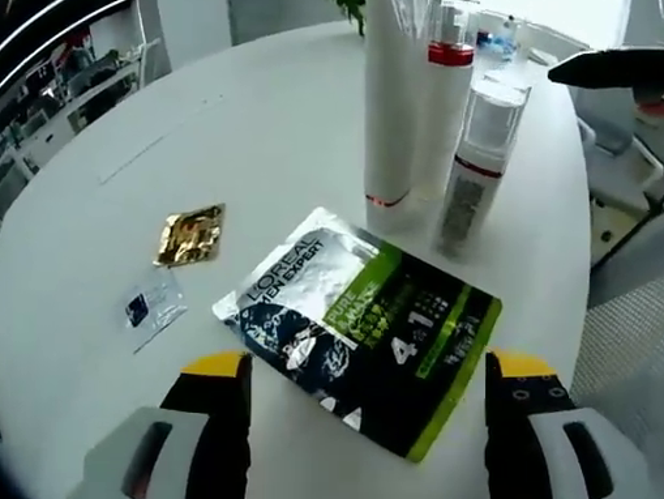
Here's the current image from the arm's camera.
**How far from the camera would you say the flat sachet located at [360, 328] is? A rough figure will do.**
Roughly 16 cm

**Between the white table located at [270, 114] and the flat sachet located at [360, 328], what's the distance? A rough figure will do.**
Roughly 33 cm

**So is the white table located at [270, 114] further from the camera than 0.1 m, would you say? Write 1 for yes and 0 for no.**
1

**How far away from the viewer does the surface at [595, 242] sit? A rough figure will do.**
Roughly 101 cm

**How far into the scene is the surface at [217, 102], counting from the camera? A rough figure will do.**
Roughly 42 cm

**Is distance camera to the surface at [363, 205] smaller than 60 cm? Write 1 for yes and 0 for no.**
1

